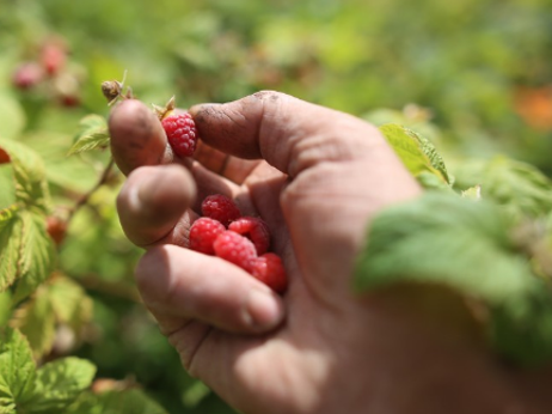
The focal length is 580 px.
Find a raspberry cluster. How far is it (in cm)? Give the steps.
Location: (237, 241)
Edges: (202, 211), (286, 281)
Apparent size = √((286 - 202)² + (281 - 211)²) = 109 px
Physical size ≈ 4.4 cm
Depth = focal length · physical size / apparent size = 580 · 4.4 / 109 = 23.4 cm
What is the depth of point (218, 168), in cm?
28.6
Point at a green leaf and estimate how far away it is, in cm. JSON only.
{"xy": [466, 269], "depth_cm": 16.2}
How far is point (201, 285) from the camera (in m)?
0.207
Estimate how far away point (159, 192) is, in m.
0.196
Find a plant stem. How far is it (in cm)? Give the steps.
Location: (91, 190)
Edges: (67, 221), (114, 159)
Apparent size = √((114 - 67)² + (221 - 159)²) = 78 px
Physical size ≈ 3.9 cm
Depth = focal length · physical size / apparent size = 580 · 3.9 / 78 = 29.0 cm
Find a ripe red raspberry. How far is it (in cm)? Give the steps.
Location: (181, 133)
Edges: (175, 115), (189, 156)
Apparent size = √((189 - 175)² + (156 - 115)²) = 43 px
Physical size ≈ 1.8 cm
Depth = focal length · physical size / apparent size = 580 · 1.8 / 43 = 24.3 cm
